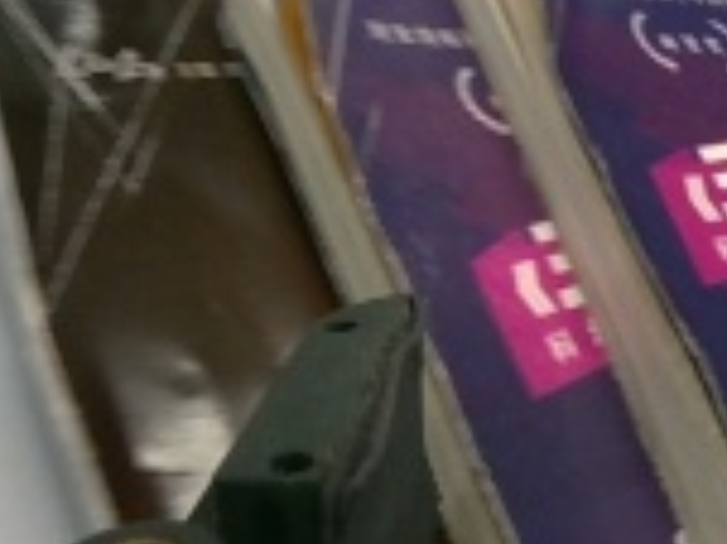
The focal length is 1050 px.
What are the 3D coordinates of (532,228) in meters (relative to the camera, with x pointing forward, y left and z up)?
(0.171, -0.028, 0.007)

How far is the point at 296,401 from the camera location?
0.273 feet

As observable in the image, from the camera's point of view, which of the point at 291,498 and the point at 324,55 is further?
the point at 324,55

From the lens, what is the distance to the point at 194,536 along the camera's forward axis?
0.073m

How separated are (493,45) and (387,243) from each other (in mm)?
52

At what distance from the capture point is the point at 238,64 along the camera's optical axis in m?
0.179

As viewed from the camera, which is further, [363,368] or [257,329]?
[257,329]

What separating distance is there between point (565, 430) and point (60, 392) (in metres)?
0.068

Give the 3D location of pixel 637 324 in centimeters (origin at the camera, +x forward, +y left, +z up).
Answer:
(16.1, -4.3, -0.8)

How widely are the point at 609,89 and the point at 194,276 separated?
0.080 meters

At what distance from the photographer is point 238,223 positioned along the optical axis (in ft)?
0.533

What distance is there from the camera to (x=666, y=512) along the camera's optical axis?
0.152 m

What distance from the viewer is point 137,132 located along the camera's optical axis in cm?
16.4

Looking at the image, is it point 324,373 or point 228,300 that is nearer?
point 324,373

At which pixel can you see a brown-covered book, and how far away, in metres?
(142, 204), 0.157 metres

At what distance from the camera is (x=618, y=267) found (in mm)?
165

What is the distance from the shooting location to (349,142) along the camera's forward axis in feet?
0.525

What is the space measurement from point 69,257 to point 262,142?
39 millimetres
